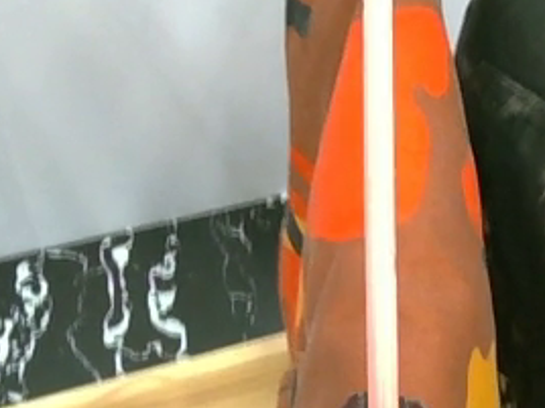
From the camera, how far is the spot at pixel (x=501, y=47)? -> It's roughly 30.1 cm from the lens.
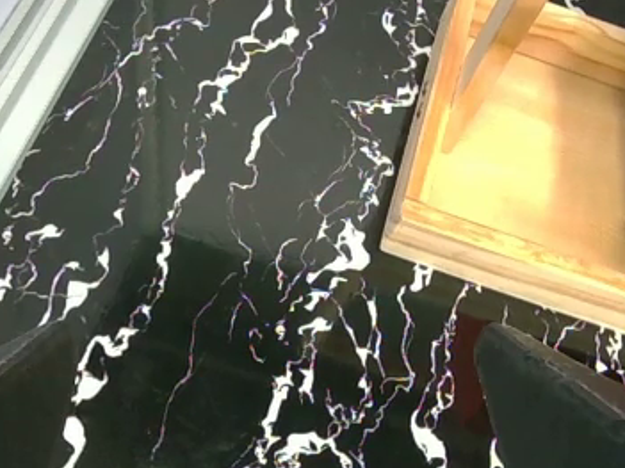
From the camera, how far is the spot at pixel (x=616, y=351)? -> It's roughly 49.6 cm from the lens.
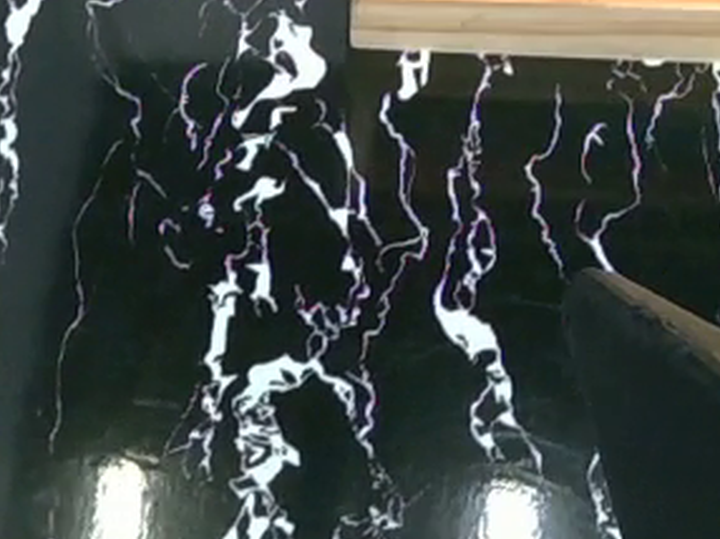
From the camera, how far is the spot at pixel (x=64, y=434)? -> It's roughly 39.2 cm from the lens.
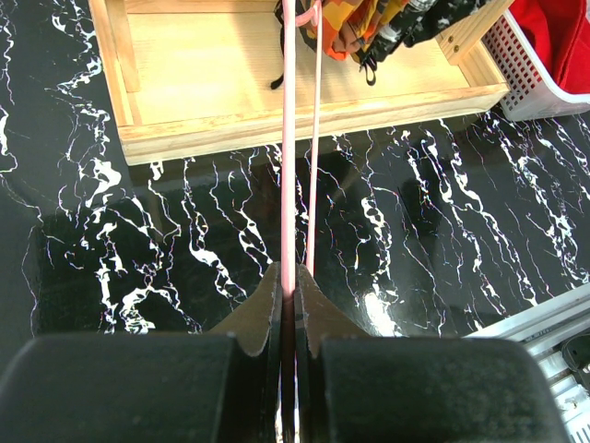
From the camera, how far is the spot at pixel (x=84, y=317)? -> It's roughly 33.6 cm from the lens.
